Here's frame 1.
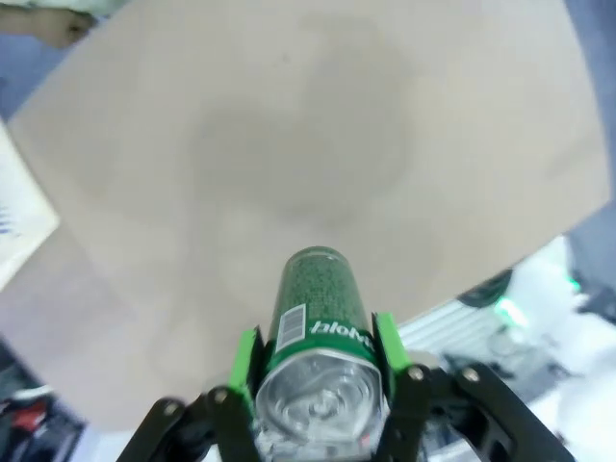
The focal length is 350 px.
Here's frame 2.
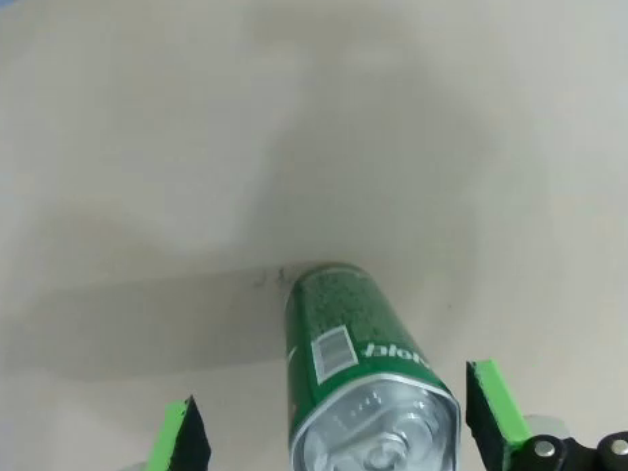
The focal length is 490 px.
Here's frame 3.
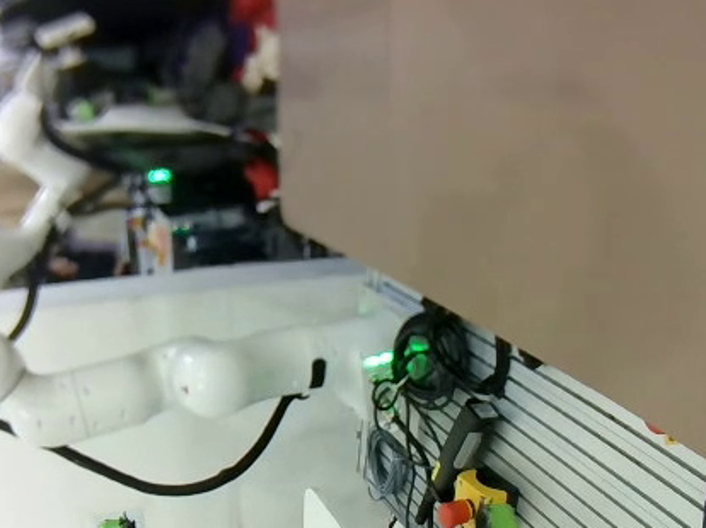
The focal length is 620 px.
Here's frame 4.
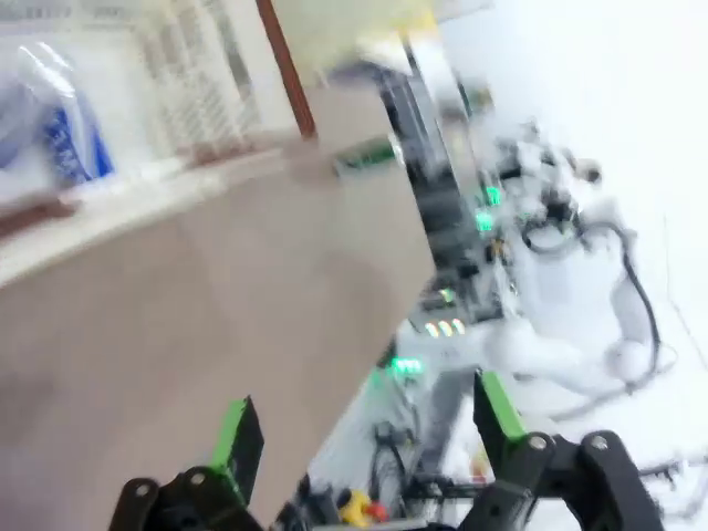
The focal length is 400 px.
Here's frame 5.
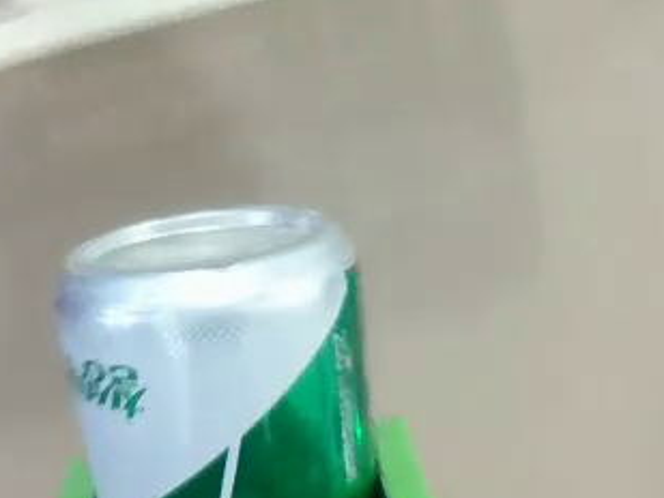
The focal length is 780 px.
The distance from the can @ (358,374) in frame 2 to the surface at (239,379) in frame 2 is 15 cm.
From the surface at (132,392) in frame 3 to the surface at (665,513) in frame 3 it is 68 cm.
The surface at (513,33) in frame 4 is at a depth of 308 cm.
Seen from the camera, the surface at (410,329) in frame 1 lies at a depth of 68 cm.
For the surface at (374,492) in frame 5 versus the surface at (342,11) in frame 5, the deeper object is the surface at (342,11) in frame 5.
